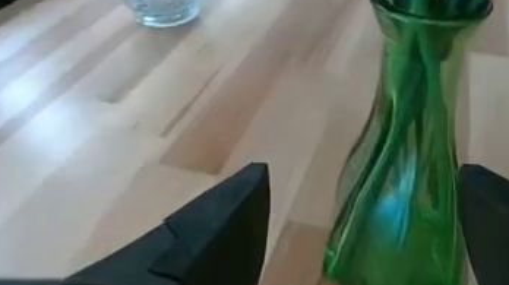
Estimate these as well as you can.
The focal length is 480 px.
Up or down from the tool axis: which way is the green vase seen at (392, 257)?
Down.
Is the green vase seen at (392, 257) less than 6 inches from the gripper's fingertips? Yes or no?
Yes.
